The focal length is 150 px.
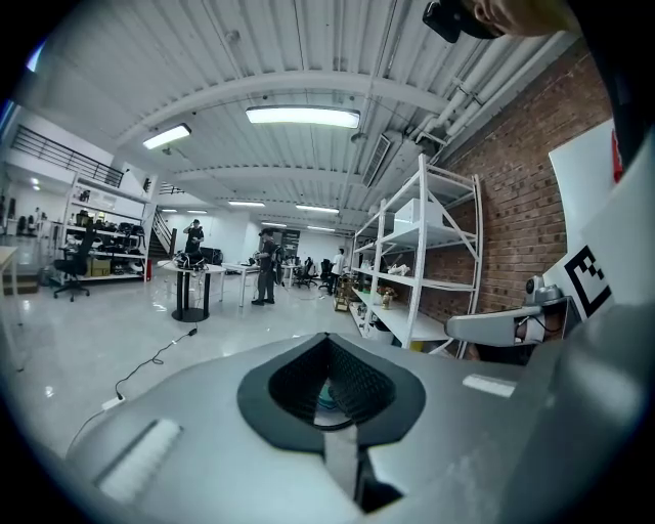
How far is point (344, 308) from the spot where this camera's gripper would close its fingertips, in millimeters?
3497

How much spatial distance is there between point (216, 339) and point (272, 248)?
6.365ft

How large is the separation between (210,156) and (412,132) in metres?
3.542

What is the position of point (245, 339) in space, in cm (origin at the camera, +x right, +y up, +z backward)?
(-98.2, -95.8, -161.4)

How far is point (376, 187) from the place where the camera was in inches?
107.48

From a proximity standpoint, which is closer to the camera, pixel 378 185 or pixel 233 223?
pixel 378 185

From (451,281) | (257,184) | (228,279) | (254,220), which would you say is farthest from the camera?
(254,220)

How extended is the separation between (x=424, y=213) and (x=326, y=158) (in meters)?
2.272

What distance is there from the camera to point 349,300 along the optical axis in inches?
138.64

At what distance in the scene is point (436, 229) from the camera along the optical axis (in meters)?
1.040

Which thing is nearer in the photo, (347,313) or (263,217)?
(347,313)

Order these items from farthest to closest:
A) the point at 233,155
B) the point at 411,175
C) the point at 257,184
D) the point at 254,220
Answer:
the point at 254,220, the point at 257,184, the point at 233,155, the point at 411,175

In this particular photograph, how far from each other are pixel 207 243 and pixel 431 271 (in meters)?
6.395

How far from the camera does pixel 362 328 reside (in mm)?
2127

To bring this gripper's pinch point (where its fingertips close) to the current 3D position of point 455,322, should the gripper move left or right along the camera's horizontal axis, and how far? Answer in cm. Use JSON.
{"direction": "right", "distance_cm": 12.9}

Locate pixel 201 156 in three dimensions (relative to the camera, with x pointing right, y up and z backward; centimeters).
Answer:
(-256.3, 211.1, -228.0)

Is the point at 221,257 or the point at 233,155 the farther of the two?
the point at 221,257

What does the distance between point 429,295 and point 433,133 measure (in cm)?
187.9

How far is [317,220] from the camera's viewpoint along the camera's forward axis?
5373mm

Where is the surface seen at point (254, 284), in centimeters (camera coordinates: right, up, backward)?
(-219.3, -73.9, -439.4)

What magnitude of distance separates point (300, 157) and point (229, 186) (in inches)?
103.72

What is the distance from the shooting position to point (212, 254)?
4.789m

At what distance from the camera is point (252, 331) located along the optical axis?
6.093 ft

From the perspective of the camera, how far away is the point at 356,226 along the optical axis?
215.07 inches

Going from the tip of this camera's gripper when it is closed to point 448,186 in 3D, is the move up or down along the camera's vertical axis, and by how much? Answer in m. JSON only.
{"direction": "up", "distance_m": 0.690}

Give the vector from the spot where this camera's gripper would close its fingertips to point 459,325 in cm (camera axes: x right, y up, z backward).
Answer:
(12.9, -1.6, -1.6)

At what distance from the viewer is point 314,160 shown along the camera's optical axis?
2.588m
